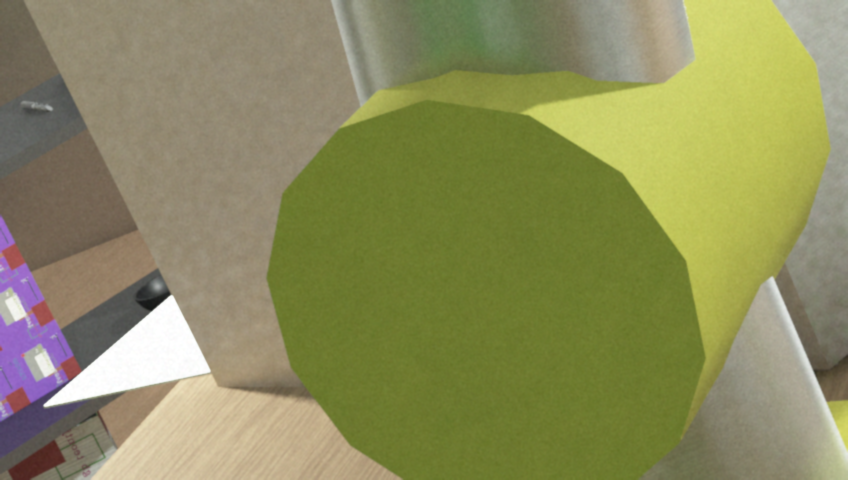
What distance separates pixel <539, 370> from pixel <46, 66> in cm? around 370.9 centimetres
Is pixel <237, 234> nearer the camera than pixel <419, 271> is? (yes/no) no
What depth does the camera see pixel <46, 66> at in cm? around 416.3 centimetres
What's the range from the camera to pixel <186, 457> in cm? around 93.6 centimetres
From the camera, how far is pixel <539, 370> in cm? around 52.9 centimetres
